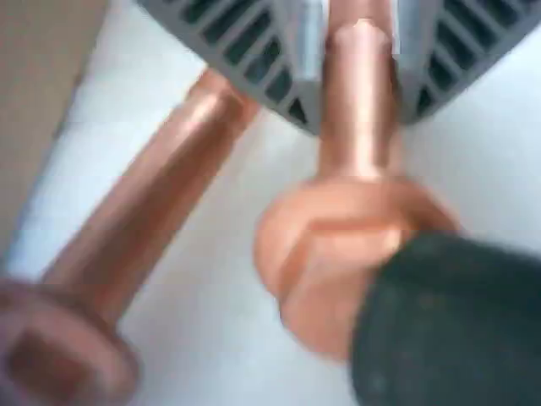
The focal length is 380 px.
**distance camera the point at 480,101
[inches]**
The depth is 4.5 inches.

